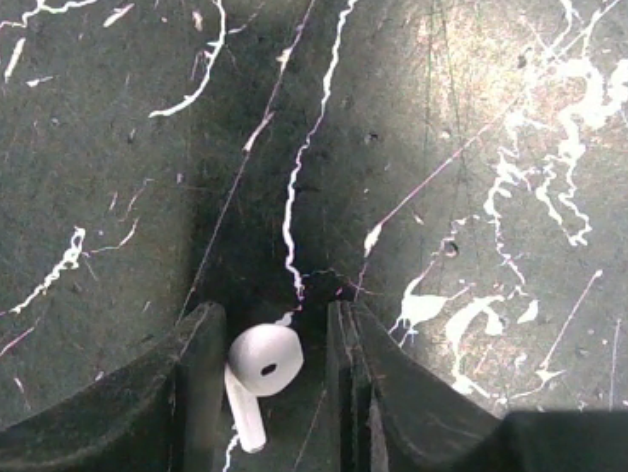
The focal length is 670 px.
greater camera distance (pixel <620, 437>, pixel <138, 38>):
Pixel <138, 38>
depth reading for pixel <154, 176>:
14.6 centimeters
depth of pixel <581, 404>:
15.7 centimeters
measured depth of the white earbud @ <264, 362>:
15.5 centimeters
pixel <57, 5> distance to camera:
13.6 centimeters
